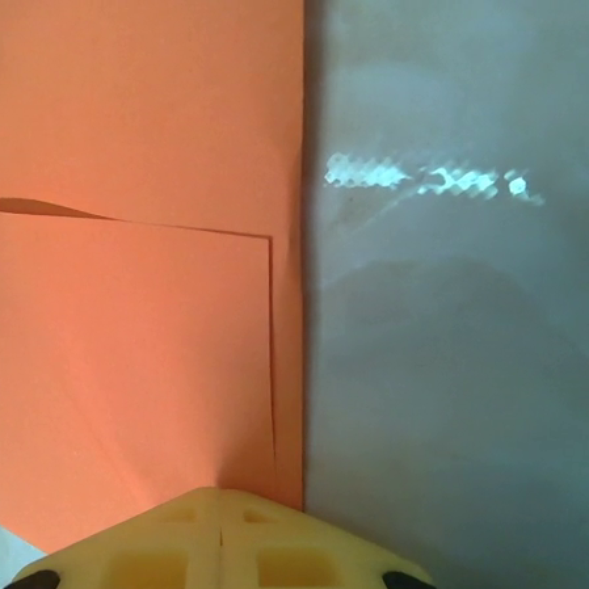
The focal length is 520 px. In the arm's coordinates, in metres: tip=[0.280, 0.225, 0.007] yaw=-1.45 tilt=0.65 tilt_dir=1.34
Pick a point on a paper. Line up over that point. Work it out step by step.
Paper: pixel (117, 328)
Going straight down, the gripper lands at: (225, 514)
Offset right in the image ≈ -0.021 m
Offset up in the image ≈ 0.034 m
Image right, in the arm's axes = (cos(yaw), sin(yaw)) = (cos(-1.45), sin(-1.45)) = (0.121, -0.993)
Image up, in the arm's axes = (-sin(yaw), cos(yaw)) = (0.993, 0.121)
Move = offset right · image right + offset up · image up = -0.021 · (0.121, -0.993) + 0.034 · (0.993, 0.121) = (0.031, 0.025) m
Target = tip + move = (0.280, 0.225) + (0.031, 0.025) = (0.311, 0.250) m
Distance to move = √(0.031² + 0.025²) = 0.040 m
Already lined up (within 0.02 m)? 0.040 ≥ 0.02, so no
